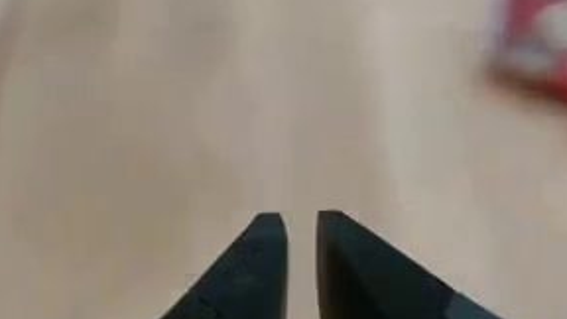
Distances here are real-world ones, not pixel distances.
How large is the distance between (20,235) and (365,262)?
20.3 cm

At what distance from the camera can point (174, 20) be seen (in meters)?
0.334

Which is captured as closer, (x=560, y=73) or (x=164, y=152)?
(x=164, y=152)

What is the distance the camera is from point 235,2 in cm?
35.2

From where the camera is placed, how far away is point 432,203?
312 millimetres

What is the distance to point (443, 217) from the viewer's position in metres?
0.310

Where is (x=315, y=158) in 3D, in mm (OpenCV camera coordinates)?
(15, -1, 309)

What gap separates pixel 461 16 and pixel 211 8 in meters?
0.155

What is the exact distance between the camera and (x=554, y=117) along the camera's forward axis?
36.6 cm

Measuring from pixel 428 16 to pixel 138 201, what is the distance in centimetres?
21.4

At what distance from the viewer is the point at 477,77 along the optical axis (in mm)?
368

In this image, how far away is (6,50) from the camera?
0.975ft

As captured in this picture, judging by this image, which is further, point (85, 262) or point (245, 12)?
point (245, 12)

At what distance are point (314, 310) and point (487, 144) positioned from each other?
5.47 inches

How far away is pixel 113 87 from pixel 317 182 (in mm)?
107

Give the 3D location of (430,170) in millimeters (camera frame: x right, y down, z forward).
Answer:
(71, 5, 322)

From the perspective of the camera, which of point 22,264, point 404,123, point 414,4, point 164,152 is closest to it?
point 22,264

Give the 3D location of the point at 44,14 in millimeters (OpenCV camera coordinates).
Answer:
(-122, -74, 315)

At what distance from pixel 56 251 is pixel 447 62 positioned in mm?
236

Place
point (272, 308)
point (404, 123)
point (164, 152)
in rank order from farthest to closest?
point (404, 123) > point (164, 152) > point (272, 308)

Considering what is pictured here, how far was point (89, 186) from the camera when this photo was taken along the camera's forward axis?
271 millimetres

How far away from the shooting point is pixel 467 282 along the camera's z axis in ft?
0.962

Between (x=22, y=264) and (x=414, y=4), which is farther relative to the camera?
(x=414, y=4)
